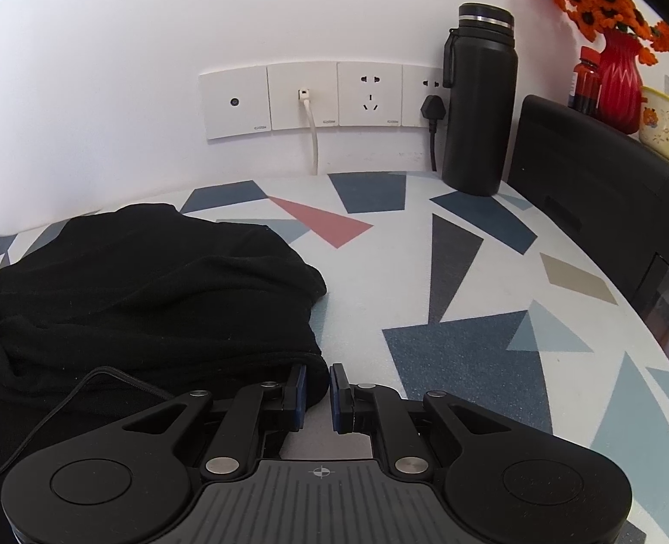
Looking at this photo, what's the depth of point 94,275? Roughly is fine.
21cm
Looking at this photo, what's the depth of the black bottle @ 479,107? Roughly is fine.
32cm
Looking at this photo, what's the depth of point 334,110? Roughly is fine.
38cm
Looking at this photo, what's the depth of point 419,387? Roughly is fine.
17cm
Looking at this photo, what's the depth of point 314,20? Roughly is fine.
31cm
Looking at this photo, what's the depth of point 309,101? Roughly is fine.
37cm
